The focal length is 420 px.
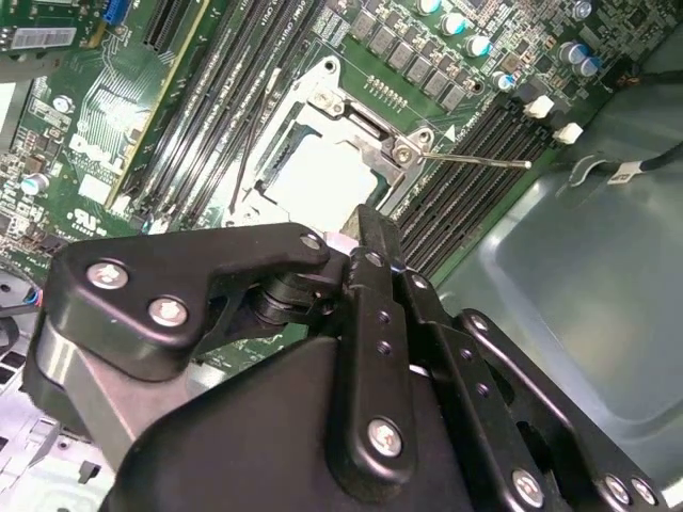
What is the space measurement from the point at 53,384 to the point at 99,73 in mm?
168

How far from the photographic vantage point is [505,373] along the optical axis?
107 millimetres

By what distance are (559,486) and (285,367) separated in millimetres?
63

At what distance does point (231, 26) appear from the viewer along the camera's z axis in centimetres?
18.1

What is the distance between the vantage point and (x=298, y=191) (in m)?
0.212

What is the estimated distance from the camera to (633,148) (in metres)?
0.180

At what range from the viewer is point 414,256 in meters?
0.239

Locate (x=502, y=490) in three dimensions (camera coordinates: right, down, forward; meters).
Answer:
(0.024, 0.036, 0.063)

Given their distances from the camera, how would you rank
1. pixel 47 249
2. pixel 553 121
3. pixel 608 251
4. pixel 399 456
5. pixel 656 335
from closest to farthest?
pixel 399 456, pixel 656 335, pixel 608 251, pixel 553 121, pixel 47 249

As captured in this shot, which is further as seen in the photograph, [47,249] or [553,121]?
[47,249]

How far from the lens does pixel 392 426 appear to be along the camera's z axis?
0.066 m

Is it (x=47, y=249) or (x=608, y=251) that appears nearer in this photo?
(x=608, y=251)

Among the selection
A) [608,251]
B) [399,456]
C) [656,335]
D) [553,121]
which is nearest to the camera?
[399,456]

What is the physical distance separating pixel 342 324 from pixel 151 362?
42 millimetres

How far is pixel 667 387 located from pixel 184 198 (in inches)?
8.32

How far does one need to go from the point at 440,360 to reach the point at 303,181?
138 millimetres

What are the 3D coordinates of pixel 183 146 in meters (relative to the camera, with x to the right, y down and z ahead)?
(-0.076, -0.052, 0.204)

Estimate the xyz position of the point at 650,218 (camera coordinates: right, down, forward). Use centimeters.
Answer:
(11.8, -1.4, 15.9)

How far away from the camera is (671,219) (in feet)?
0.495

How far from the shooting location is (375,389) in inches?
2.79

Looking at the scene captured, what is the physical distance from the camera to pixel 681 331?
128 mm

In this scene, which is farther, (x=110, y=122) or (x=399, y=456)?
(x=110, y=122)

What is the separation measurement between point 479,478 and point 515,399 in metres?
0.042
